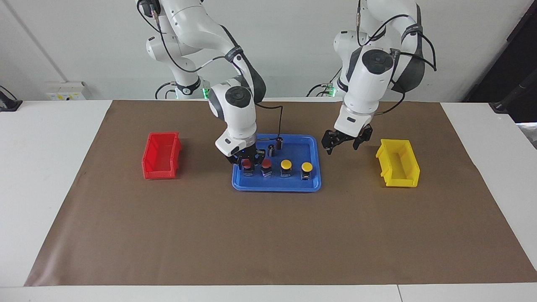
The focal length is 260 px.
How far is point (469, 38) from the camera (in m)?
1.718
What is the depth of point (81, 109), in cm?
118.4
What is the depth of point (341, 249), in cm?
84.7
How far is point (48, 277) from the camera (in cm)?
78.1
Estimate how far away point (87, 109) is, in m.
1.185
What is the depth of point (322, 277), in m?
0.793
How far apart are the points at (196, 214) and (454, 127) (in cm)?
118.2
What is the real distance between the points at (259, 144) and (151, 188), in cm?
45.2
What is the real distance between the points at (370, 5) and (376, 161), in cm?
57.0
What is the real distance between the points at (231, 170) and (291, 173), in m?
0.232
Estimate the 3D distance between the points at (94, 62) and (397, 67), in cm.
190.5
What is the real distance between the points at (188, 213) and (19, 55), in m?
1.745
